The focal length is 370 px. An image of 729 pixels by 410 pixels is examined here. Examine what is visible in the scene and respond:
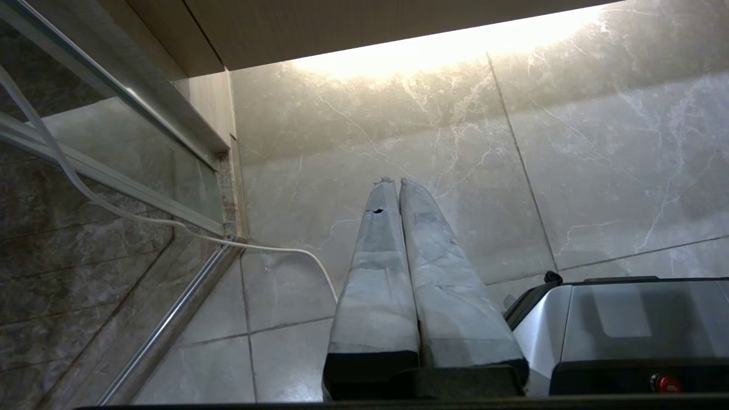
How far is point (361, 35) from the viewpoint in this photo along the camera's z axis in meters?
0.52

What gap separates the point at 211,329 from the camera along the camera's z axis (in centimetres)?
62.9

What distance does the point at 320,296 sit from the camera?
0.64 metres

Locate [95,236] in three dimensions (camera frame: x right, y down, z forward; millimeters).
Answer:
(-475, 50, 658)

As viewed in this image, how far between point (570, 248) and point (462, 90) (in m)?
0.36

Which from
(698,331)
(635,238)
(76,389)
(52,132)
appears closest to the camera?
(52,132)

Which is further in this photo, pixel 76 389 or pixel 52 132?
pixel 76 389

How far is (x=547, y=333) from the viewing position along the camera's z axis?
416mm

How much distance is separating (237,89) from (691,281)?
773mm

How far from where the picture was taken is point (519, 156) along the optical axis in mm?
706

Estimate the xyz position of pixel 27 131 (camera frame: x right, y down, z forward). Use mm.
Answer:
(-249, -56, 277)

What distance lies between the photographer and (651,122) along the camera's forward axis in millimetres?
723

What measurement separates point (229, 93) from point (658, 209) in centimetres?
83.5

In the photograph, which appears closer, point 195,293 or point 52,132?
point 52,132

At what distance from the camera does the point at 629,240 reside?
2.190ft

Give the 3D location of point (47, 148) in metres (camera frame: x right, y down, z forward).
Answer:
(-0.245, -0.046, 0.289)

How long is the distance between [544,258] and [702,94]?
48.1cm

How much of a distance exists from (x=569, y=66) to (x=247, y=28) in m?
0.63

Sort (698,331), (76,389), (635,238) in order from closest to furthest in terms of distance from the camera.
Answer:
(698,331), (76,389), (635,238)

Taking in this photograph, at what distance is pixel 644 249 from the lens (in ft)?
2.18

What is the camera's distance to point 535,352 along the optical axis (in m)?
0.41

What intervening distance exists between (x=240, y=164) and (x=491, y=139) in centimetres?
48.1

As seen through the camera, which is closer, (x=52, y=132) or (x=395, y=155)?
(x=52, y=132)
